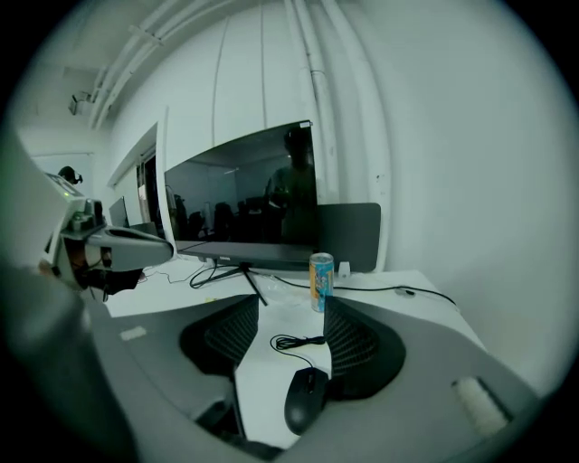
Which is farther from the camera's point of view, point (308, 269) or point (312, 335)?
point (308, 269)

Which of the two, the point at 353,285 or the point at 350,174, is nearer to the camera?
the point at 353,285

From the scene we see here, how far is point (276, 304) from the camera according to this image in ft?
1.168

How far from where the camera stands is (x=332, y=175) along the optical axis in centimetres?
44.6

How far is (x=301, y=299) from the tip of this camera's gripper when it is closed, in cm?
30.2

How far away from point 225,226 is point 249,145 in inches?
9.66

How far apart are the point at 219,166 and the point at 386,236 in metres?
0.581

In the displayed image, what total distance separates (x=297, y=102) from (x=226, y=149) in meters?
0.392

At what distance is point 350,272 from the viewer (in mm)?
449

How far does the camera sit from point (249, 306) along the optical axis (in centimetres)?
8.1

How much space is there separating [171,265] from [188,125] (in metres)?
0.831

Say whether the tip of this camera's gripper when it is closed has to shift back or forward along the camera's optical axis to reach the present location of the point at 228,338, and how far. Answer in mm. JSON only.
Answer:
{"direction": "back", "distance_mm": 50}

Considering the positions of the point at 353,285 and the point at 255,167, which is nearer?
the point at 255,167

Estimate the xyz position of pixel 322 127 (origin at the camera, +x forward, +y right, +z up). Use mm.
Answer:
(401, 109, 349)

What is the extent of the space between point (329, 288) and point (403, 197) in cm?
43.9

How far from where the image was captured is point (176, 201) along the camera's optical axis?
1.447ft

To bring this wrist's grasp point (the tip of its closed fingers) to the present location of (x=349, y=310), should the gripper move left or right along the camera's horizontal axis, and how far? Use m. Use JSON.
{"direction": "right", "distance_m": 0.042}

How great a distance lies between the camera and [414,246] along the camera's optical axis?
0.445 m

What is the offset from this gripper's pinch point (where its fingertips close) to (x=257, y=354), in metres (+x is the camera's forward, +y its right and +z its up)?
(0.105, -0.060, -0.197)

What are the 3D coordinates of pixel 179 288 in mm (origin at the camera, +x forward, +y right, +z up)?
(423, -435, -233)

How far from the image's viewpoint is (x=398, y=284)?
0.359m

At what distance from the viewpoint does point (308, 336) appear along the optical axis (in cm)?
25.0

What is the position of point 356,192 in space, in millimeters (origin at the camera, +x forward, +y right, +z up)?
(484, 252, 142)

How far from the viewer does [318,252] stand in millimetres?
341

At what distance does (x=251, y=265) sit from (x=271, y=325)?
29.2 centimetres

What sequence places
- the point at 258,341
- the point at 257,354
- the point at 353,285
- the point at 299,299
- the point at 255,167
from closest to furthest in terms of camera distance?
the point at 257,354 < the point at 258,341 < the point at 255,167 < the point at 299,299 < the point at 353,285

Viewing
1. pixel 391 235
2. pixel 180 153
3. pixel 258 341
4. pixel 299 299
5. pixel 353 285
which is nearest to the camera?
pixel 258 341
